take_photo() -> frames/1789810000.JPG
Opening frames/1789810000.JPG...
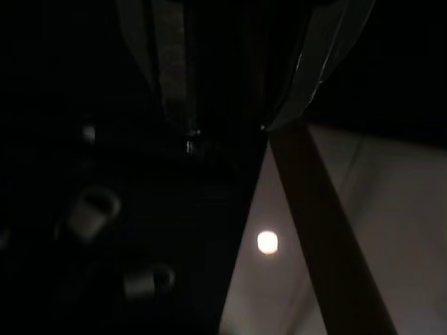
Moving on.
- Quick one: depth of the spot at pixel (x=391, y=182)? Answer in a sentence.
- The spot at pixel (x=391, y=182) has a depth from the camera of 94.8 centimeters.
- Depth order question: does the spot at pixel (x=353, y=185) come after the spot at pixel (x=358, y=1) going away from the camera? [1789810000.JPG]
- Yes.
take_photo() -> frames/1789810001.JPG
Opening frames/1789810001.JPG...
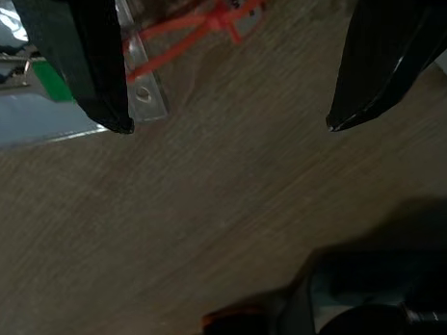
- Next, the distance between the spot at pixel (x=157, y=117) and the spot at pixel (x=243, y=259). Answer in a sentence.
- As the crow flies, the spot at pixel (x=157, y=117) to the spot at pixel (x=243, y=259) is 13.9 centimeters.
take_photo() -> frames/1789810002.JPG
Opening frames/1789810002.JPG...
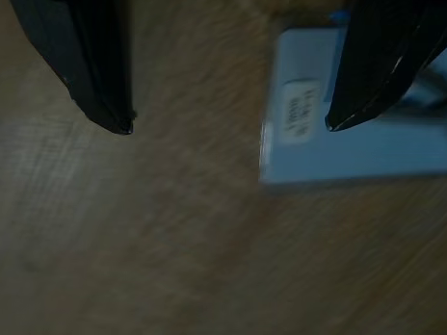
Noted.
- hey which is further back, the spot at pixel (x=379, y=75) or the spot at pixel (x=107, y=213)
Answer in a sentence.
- Seen from the camera, of the spot at pixel (x=379, y=75) and the spot at pixel (x=107, y=213) the further one is the spot at pixel (x=107, y=213).
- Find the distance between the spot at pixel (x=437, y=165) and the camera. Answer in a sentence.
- The range from the camera to the spot at pixel (x=437, y=165) is 15.2 centimeters.
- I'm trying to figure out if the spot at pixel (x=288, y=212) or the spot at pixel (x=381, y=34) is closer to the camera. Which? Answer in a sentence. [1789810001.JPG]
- The spot at pixel (x=288, y=212) and the spot at pixel (x=381, y=34) differ in depth, and the closer of them is the spot at pixel (x=381, y=34).
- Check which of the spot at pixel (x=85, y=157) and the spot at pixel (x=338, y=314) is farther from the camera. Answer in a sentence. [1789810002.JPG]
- When the spot at pixel (x=85, y=157) and the spot at pixel (x=338, y=314) are compared by camera distance, the farther is the spot at pixel (x=338, y=314).
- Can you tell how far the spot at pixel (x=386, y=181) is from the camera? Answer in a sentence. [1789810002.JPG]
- The camera sees the spot at pixel (x=386, y=181) at a depth of 15.2 centimeters.
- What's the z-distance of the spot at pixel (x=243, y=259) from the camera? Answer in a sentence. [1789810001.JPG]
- Looking through the camera, the spot at pixel (x=243, y=259) is about 26.5 centimeters away.
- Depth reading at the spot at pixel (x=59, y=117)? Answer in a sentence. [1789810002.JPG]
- The distance from the camera to the spot at pixel (x=59, y=117) comes out to 11.5 centimeters.
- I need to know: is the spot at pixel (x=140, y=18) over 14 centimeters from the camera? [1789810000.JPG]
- No.
